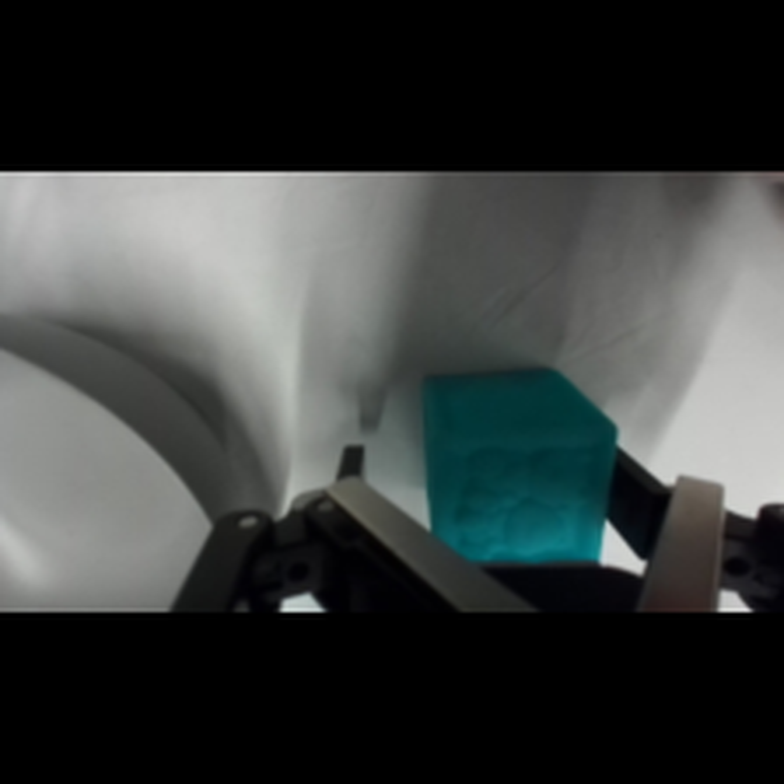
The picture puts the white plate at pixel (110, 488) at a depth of 0.184 m.
